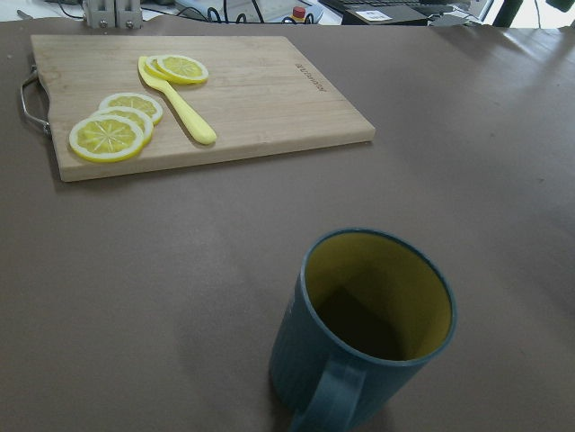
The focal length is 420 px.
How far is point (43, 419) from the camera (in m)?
0.222
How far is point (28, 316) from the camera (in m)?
0.259
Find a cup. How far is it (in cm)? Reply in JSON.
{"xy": [370, 315], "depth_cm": 27.1}
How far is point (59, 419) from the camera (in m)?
0.224
